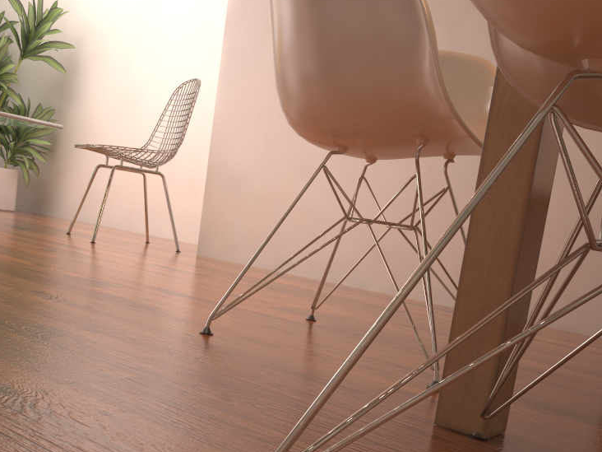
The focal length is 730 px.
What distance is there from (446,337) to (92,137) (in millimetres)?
4151

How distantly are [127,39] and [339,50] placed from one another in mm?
4267

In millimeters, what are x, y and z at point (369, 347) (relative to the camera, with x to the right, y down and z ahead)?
(151, 266, 1572)

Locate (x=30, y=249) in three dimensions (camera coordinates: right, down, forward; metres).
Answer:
(-1.00, 0.09, 2.71)

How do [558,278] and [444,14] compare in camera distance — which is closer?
[558,278]

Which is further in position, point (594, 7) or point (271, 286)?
point (271, 286)

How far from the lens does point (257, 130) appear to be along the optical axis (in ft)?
11.6

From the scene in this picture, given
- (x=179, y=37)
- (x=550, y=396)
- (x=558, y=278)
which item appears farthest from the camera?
(x=179, y=37)

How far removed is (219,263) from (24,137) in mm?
2845

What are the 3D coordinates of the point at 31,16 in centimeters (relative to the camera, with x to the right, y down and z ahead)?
(-193, -148, 547)

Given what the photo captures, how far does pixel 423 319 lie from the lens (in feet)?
7.53

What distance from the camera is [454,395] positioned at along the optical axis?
970 mm

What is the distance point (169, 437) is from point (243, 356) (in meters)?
0.51

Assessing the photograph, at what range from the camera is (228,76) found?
3.68m

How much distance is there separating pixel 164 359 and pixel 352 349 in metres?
0.49

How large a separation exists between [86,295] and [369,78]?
876 millimetres

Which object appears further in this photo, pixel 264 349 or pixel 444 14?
pixel 444 14

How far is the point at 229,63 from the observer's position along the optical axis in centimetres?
368

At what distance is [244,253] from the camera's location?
353cm

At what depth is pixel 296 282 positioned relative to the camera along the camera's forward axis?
295 cm

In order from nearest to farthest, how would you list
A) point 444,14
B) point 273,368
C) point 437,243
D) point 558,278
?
point 437,243
point 273,368
point 558,278
point 444,14

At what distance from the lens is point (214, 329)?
1517mm

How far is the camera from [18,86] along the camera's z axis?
6110mm
